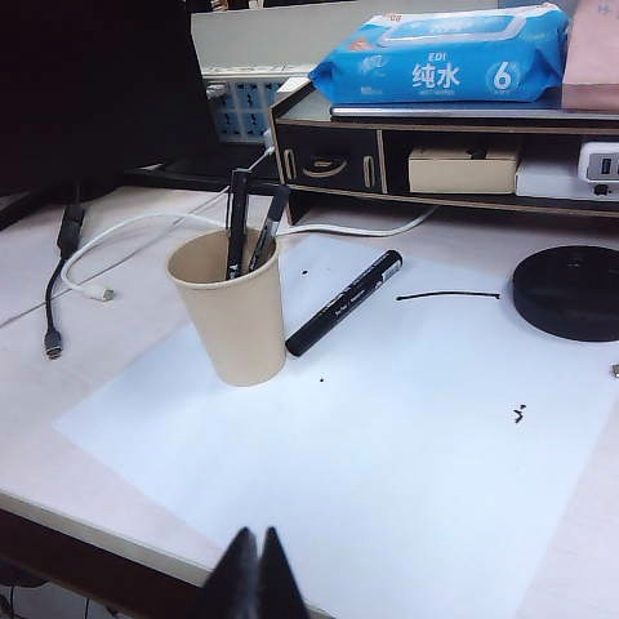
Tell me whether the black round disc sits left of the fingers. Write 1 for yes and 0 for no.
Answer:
0
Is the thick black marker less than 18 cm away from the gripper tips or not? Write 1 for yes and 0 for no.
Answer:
0
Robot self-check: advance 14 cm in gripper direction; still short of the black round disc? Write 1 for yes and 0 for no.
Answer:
1
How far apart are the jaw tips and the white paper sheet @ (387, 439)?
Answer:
roughly 26.7 cm
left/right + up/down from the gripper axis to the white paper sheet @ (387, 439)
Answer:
right: 4.7 cm, down: 17.1 cm
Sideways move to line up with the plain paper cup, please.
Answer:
left: 4.9 cm
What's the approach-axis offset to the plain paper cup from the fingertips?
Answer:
roughly 24.9 cm
